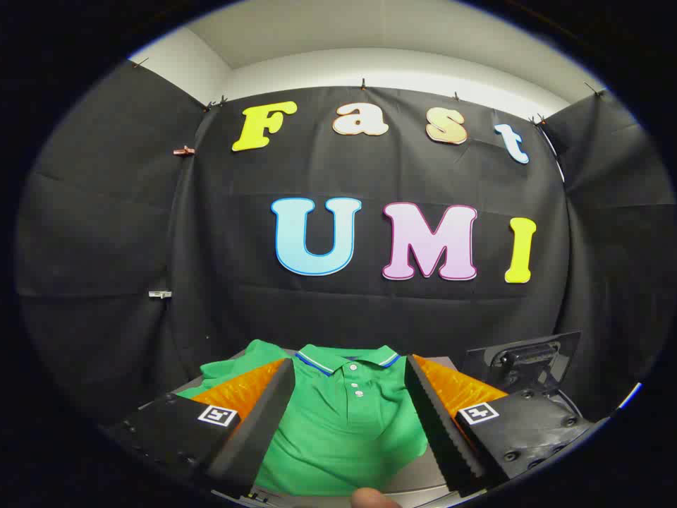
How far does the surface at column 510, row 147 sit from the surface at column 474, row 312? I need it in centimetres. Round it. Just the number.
91
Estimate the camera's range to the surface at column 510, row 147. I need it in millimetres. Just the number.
762
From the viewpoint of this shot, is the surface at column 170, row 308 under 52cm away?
no
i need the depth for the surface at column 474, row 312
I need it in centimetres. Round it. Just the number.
77
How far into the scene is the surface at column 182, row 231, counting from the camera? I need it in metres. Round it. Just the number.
0.86
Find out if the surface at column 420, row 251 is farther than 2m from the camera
no
